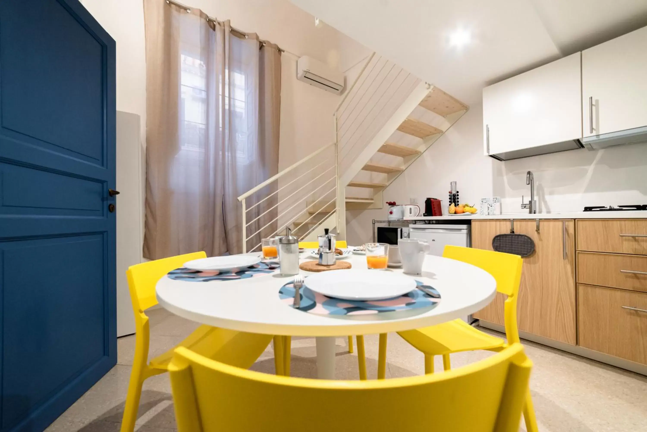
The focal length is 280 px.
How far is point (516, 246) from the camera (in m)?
2.08
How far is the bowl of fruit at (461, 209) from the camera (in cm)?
272.3
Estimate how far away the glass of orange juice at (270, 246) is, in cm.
123.1
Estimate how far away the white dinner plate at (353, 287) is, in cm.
68.0
